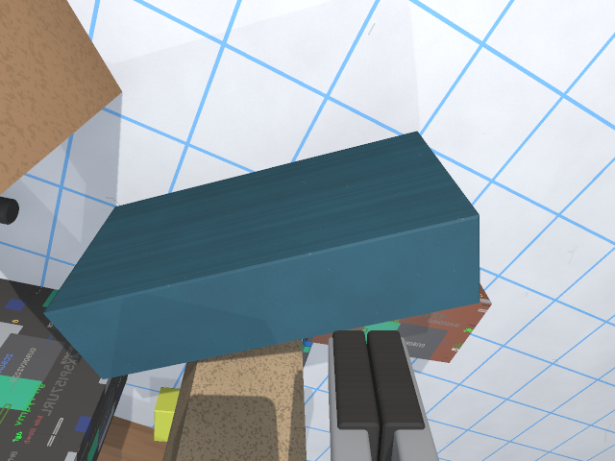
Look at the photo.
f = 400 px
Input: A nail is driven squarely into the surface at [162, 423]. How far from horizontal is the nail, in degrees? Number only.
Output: 90
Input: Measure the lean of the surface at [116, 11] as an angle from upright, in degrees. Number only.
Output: 90
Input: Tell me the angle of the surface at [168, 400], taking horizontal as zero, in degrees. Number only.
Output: 90
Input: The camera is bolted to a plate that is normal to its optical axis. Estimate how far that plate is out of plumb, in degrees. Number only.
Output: 55
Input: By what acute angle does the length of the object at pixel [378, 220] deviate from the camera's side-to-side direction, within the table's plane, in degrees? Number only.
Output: 14
